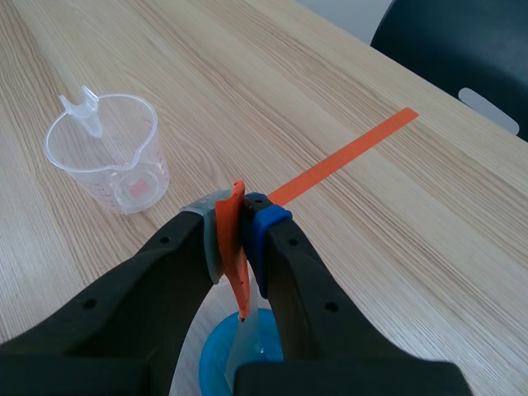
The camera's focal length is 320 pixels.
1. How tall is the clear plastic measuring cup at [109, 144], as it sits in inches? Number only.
3.5
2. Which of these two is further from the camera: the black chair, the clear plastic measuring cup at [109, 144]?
black chair
